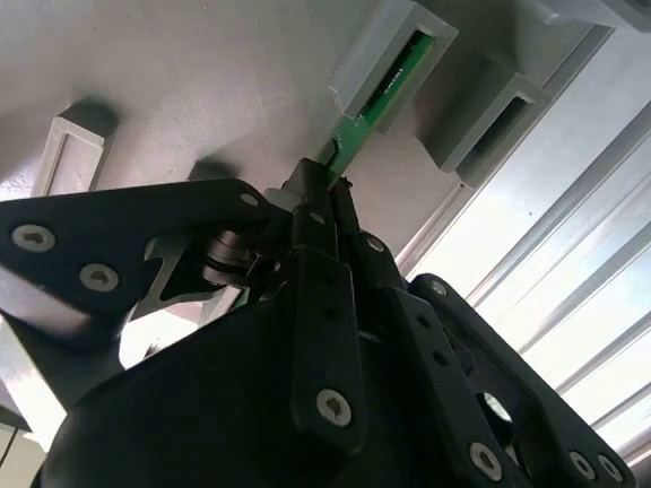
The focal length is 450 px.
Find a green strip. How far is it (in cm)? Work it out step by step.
Pixel: (353, 132)
Edges: (327, 166), (424, 34)
Size in pixels = √((424 - 327)² + (166 - 34)²) = 164 px
Real size ≈ 5.2 cm
Depth = focal length × real size / size in pixels = 450 × 5.2 / 164 = 14.3 cm
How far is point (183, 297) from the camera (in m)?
0.109
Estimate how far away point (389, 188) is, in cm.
16.9
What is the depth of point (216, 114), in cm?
15.6
